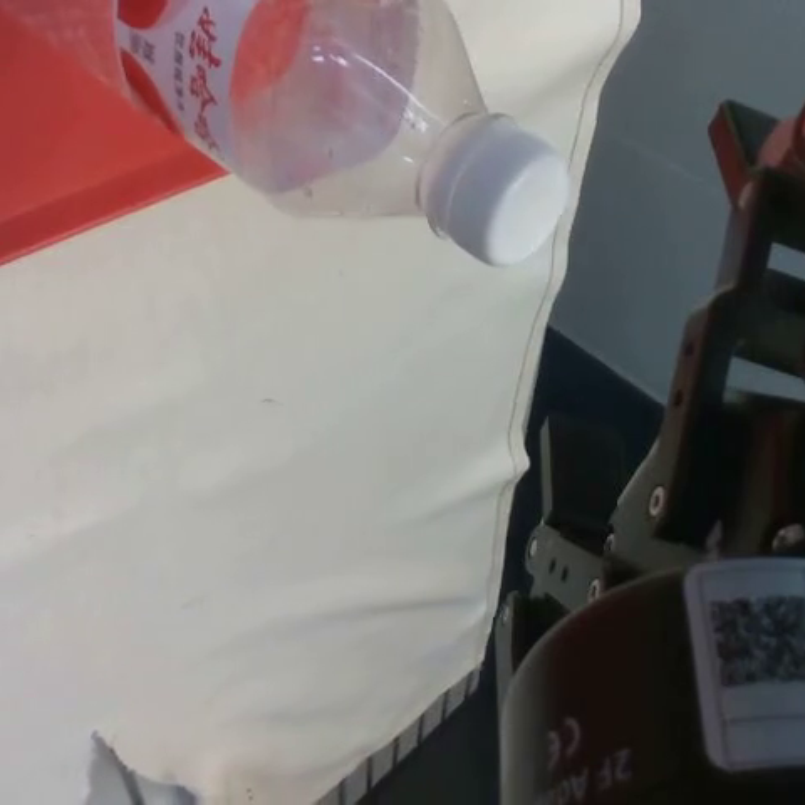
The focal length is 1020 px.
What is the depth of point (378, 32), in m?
0.239
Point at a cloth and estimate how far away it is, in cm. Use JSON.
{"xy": [262, 410], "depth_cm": 60.1}
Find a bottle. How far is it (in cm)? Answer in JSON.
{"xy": [341, 108], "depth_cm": 24.2}
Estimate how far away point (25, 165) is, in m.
0.393
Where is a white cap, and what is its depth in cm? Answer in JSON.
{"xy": [497, 193], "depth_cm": 23.3}
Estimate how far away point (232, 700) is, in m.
0.779
